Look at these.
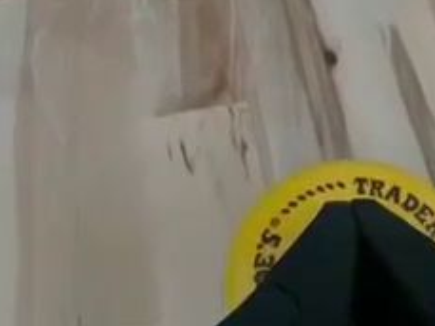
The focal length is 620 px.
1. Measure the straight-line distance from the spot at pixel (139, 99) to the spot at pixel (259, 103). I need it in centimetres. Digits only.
5.1
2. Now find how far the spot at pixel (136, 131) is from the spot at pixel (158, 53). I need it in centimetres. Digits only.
3.9
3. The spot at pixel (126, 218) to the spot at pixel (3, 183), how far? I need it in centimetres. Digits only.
5.4
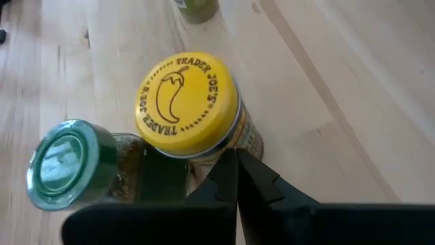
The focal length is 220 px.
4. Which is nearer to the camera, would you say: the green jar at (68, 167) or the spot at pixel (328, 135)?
green jar at (68, 167)
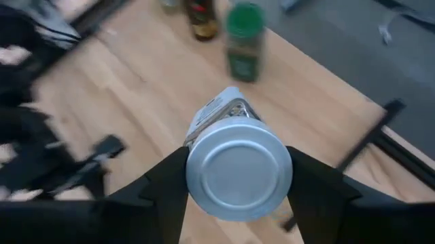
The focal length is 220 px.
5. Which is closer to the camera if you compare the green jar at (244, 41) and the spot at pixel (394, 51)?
green jar at (244, 41)
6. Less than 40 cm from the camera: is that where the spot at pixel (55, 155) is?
Yes.
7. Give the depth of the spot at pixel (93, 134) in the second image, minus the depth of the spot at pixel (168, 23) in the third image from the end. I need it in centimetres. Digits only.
-16.8
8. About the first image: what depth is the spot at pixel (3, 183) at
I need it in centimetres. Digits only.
25.4
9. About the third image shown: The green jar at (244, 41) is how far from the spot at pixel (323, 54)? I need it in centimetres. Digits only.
120.8
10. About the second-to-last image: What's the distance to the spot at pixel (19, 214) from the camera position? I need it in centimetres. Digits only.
24.7
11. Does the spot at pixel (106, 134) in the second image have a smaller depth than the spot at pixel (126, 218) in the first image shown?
Yes.
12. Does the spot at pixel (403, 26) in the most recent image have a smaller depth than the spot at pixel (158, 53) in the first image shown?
No.
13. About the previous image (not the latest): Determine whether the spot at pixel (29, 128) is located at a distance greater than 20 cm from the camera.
Yes.
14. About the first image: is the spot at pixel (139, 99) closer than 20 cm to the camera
No.
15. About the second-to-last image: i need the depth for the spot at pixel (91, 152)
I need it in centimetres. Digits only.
10.6
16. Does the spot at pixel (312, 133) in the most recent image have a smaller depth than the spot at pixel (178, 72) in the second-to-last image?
No.
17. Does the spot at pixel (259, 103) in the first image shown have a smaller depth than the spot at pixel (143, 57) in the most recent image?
Yes.
